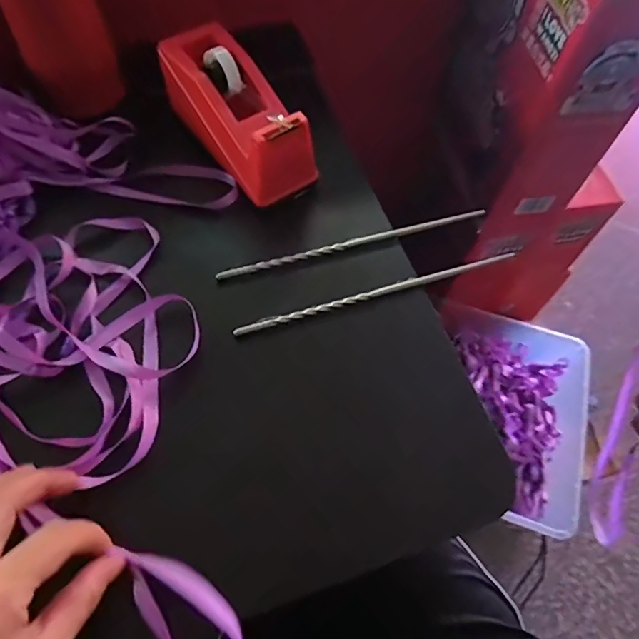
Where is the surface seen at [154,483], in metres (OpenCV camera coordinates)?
(-0.111, 0.111, 0.336)

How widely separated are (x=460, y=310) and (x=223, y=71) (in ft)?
1.71

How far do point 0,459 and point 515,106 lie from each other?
0.54 metres

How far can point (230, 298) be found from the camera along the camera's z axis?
0.37 meters

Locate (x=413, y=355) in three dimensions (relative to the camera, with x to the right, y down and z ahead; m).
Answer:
(0.069, 0.027, 0.362)

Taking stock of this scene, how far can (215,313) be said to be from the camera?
0.37 metres

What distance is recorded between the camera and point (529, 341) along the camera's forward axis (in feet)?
2.58

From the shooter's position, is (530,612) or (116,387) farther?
(530,612)

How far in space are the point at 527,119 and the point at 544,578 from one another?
0.89 m

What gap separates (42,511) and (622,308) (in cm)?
149.9

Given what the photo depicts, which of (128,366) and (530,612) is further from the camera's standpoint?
(530,612)

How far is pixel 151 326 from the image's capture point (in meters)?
0.35

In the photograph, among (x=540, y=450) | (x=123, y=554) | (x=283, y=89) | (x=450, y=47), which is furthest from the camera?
(x=540, y=450)

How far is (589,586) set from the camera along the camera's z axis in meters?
0.98

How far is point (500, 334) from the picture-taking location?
79.2 cm

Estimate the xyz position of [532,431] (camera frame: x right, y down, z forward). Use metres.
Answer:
(0.310, 0.163, 0.719)

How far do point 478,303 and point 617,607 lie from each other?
67.5 centimetres

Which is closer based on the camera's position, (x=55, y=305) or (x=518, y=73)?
(x=55, y=305)

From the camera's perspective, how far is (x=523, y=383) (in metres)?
0.75

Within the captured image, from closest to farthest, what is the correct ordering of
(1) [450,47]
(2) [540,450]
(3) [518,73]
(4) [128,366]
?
(4) [128,366] → (3) [518,73] → (1) [450,47] → (2) [540,450]

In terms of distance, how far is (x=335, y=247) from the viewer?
1.258ft

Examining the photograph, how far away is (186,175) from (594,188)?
54.8 centimetres

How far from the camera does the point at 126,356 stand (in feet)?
1.08
